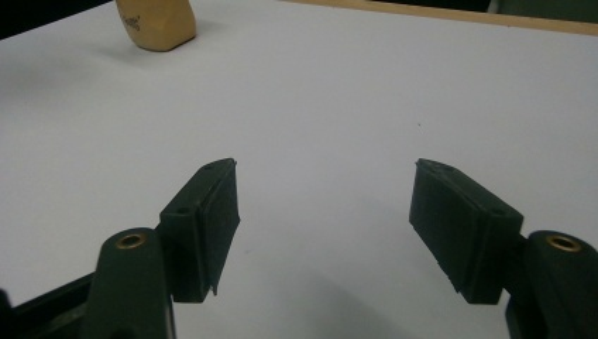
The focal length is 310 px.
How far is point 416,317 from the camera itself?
0.120 meters

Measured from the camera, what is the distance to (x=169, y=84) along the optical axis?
0.288 metres

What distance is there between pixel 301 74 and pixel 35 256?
0.224 m

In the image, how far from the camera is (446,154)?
18.2 centimetres

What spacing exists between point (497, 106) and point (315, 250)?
165 mm

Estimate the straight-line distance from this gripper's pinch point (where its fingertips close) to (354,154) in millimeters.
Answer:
84

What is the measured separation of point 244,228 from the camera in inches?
6.32

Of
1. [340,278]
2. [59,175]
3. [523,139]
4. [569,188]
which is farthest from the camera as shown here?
[59,175]

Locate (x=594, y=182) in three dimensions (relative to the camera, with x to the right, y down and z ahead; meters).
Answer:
(0.152, 0.007, 0.156)

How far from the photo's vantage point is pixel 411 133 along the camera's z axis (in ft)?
0.656

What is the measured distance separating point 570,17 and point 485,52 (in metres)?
1.382

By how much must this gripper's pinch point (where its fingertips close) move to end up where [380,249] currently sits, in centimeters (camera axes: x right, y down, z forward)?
(2.9, 3.1, 3.1)

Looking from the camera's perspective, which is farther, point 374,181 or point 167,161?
point 167,161

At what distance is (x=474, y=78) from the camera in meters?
0.239

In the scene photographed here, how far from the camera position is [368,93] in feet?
0.786

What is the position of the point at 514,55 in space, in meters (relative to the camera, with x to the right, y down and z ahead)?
(0.182, -0.096, 0.257)

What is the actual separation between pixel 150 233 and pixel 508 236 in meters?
0.080

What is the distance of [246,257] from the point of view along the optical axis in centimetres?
14.8

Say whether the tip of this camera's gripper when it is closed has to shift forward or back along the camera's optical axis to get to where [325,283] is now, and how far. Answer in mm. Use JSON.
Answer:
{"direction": "forward", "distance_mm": 22}

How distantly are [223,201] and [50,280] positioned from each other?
12.9cm

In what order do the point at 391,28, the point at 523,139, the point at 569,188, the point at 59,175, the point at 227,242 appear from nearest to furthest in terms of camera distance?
the point at 227,242, the point at 569,188, the point at 523,139, the point at 59,175, the point at 391,28

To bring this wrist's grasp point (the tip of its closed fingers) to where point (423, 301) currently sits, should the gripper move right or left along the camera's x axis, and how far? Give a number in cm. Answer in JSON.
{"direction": "right", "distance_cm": 4.2}

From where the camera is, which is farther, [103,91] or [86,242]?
[103,91]

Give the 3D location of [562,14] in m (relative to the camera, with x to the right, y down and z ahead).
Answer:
(1.042, -0.610, 1.206)

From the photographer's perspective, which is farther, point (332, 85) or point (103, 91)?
point (103, 91)

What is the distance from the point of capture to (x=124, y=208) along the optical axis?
0.591ft
